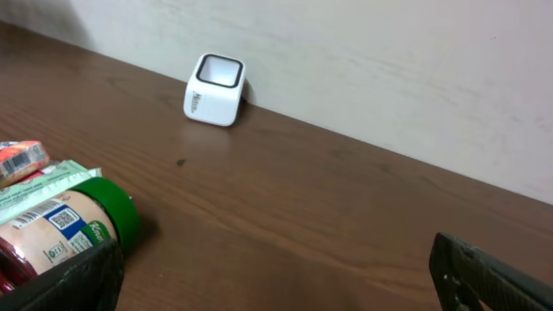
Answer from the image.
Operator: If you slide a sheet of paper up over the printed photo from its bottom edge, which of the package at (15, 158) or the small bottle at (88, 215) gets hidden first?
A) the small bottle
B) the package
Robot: A) the small bottle
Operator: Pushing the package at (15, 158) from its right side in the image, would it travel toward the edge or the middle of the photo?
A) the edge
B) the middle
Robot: A) the edge
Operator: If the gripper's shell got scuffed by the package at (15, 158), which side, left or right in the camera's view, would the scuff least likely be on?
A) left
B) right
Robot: B) right
